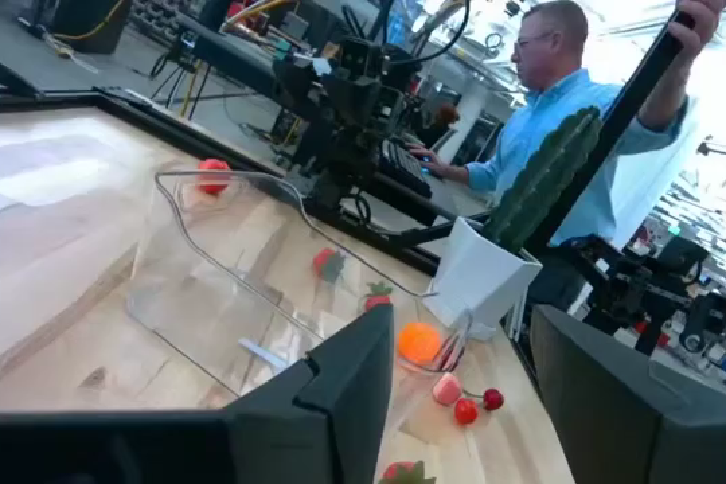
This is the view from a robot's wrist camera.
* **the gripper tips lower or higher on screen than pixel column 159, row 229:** lower
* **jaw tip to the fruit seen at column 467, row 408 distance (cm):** 28
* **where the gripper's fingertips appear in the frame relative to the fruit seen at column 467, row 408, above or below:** above
